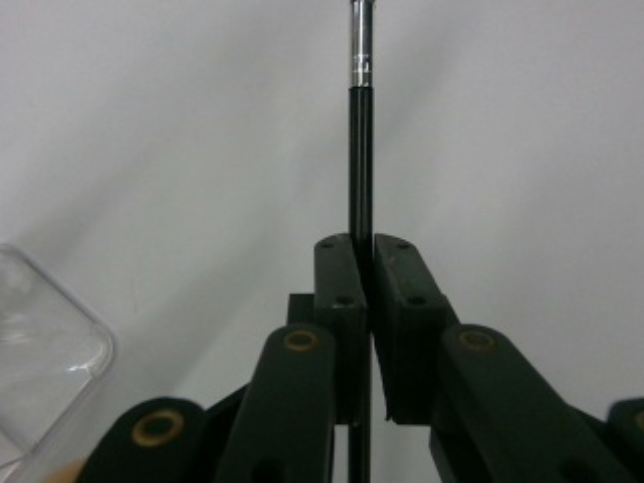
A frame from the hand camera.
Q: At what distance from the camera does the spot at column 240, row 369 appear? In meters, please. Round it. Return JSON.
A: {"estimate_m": 0.14}
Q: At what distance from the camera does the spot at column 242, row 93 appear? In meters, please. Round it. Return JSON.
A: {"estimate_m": 0.16}
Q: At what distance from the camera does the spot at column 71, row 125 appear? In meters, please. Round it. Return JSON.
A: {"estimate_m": 0.16}
